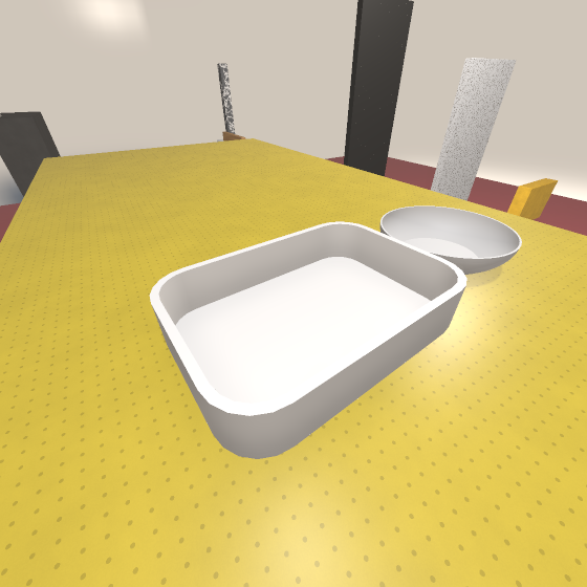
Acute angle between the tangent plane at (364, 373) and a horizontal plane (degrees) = 90
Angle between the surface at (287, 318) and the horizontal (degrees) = 0
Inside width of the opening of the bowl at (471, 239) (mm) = 164
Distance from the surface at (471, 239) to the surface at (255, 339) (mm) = 353
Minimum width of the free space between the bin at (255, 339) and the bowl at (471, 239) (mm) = 6
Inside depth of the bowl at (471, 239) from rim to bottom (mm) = 40
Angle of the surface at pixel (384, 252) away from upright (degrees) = 0
